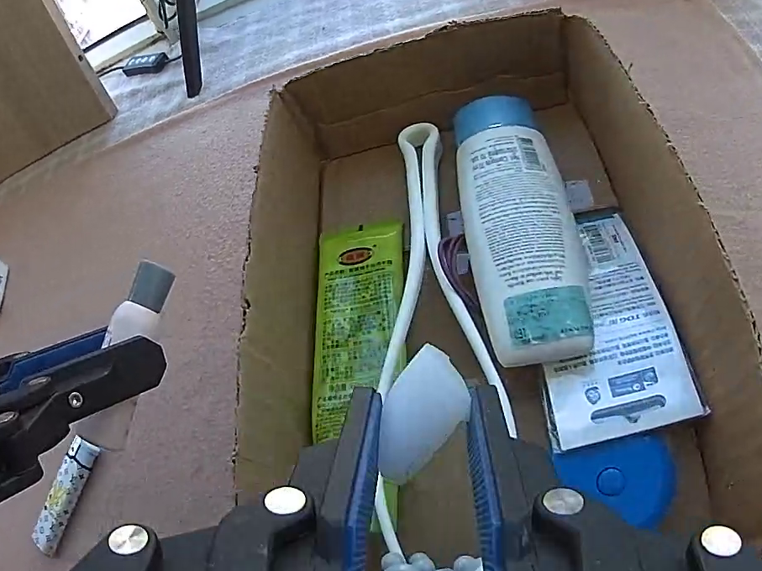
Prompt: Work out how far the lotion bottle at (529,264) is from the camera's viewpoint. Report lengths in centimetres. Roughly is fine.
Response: approx. 20 centimetres

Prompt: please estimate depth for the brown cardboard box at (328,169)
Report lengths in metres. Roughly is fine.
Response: approx. 0.30 metres

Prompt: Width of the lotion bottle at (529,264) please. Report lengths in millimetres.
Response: approx. 46 millimetres

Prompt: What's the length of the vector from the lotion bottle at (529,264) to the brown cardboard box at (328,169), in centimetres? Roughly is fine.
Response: approx. 16 centimetres

